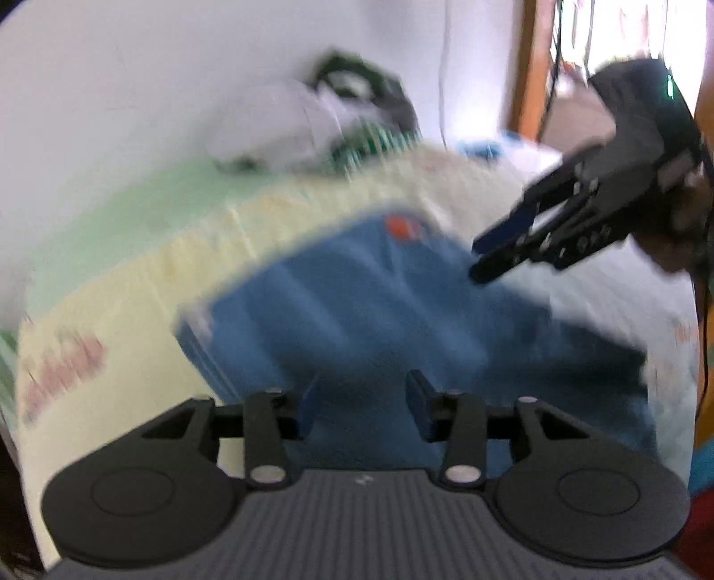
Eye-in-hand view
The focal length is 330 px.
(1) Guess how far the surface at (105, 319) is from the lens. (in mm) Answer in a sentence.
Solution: From the viewpoint of this photo, the surface at (105, 319) is 267 millimetres away.
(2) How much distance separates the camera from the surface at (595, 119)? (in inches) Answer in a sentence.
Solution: From the viewpoint of this photo, the surface at (595, 119) is 69.6 inches away.
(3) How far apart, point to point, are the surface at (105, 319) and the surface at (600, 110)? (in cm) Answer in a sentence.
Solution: Going straight from the surface at (105, 319) to the surface at (600, 110) covers 281.1 centimetres.
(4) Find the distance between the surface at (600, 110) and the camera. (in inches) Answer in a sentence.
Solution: From where the picture was taken, the surface at (600, 110) is about 67.4 inches away.
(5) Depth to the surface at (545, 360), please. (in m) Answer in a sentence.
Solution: From the lens, the surface at (545, 360) is about 0.219 metres away.
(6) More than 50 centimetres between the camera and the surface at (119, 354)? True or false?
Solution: False.
